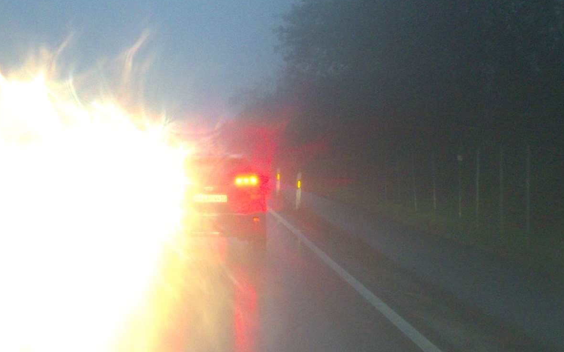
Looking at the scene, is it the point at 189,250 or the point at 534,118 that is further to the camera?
the point at 534,118

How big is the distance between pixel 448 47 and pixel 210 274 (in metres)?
14.8

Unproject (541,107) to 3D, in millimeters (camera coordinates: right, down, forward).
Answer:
(6763, -1780, 42805)

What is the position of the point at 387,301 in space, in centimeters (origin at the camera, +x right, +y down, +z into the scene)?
(112, 133, 1748)

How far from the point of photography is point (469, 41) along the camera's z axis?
121 feet

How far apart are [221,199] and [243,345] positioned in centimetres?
215

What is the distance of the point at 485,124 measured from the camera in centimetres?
5072

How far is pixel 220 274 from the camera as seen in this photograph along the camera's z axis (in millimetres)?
24155

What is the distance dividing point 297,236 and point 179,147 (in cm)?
216

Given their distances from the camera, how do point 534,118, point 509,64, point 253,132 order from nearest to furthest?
point 253,132
point 509,64
point 534,118

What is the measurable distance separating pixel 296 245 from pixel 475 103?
2739 cm

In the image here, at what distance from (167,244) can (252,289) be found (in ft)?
4.65

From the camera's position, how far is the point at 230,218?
23869mm

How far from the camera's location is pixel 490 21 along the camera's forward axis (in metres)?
37.5

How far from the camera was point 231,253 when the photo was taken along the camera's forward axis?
24.1m

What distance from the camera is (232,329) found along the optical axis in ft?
78.5

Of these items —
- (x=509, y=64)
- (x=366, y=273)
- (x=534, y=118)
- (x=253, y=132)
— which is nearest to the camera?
(x=366, y=273)

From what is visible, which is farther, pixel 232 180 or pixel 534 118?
pixel 534 118

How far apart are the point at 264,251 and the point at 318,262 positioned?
0.81m

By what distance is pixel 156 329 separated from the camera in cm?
2386

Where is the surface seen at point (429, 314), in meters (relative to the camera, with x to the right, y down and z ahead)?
(1.52, 1.42, 17.01)

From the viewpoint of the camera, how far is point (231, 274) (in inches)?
950
